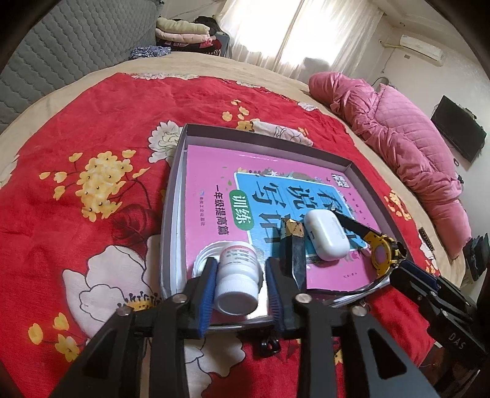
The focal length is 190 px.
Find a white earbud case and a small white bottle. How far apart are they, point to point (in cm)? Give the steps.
White earbud case: at (326, 235), depth ≈ 17.0 cm
Small white bottle: at (236, 277), depth ≈ 10.1 cm
Gap in the image plane ≈ 8.6 cm
Depth gap = 17.0 - 10.1 = 6.9 cm
Total distance = sqrt(gap in the image plane^2 + depth gap^2) = sqrt(8.6^2 + 6.9^2) = 11.0 cm
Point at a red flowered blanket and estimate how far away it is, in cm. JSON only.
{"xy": [91, 129], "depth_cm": 19.3}
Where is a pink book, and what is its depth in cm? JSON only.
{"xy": [211, 171], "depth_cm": 21.2}
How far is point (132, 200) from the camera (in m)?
0.154
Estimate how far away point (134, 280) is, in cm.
11.0
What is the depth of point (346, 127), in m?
0.702
